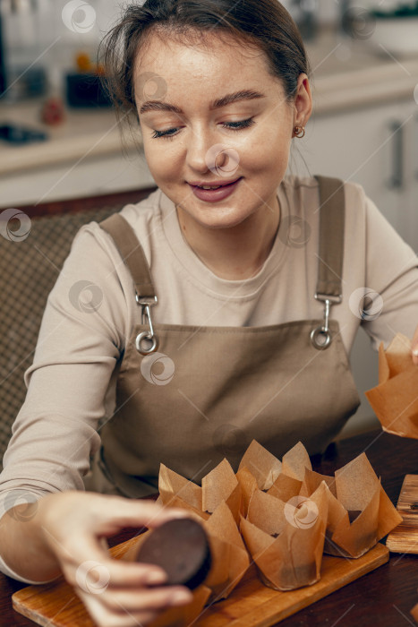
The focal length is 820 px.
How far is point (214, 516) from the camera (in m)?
0.76
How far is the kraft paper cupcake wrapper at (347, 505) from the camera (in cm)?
76.5
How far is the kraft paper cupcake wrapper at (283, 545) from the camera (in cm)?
69.8
